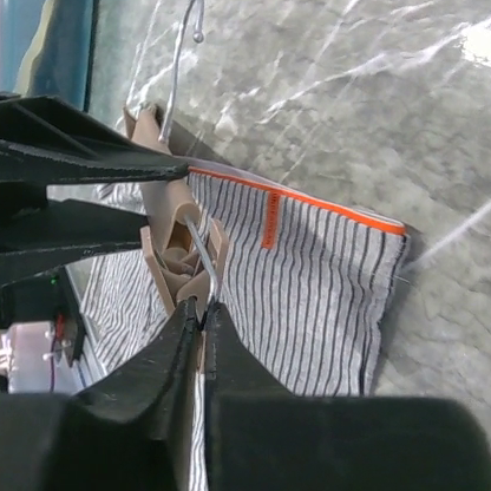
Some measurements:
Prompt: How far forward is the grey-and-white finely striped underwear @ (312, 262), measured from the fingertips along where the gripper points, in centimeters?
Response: approximately 5.4 cm

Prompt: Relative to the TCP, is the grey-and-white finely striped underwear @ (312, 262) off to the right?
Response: yes

